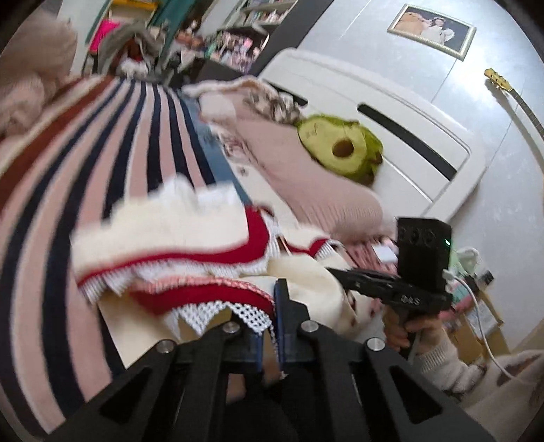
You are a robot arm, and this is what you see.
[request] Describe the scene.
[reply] A bed with striped bedding, pink pillows and a green avocado plush sits against a white headboard. A white cloth with red trim lies on the bed in front of a black gripper, and a second black gripper device is held by a hand on the right. A framed picture hangs on the wall above.
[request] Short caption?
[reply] Handling cloth on a bed
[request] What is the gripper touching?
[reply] It is touching a white cloth with red trim.
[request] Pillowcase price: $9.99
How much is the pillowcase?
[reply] $9.99
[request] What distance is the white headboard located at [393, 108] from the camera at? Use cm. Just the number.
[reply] 74.3
